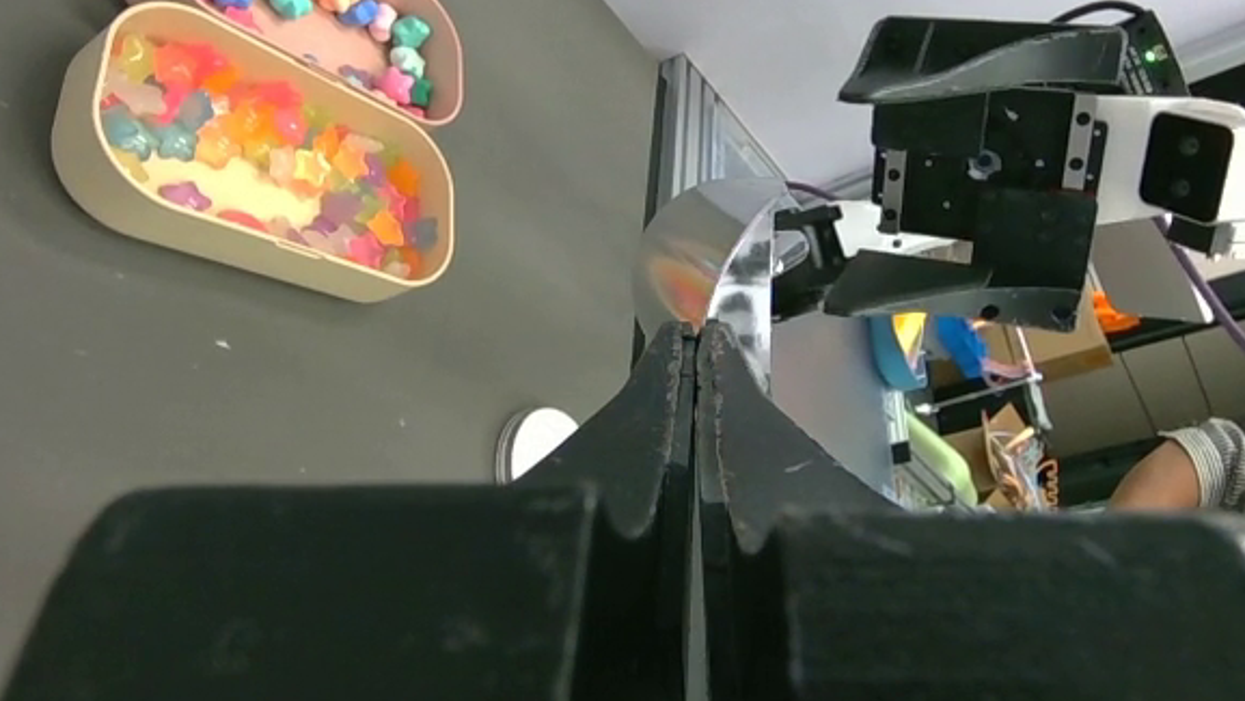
Query: Looking at this picture, how long is the tan tray at x=91, y=175 in centimetres?
Result: 19.3 centimeters
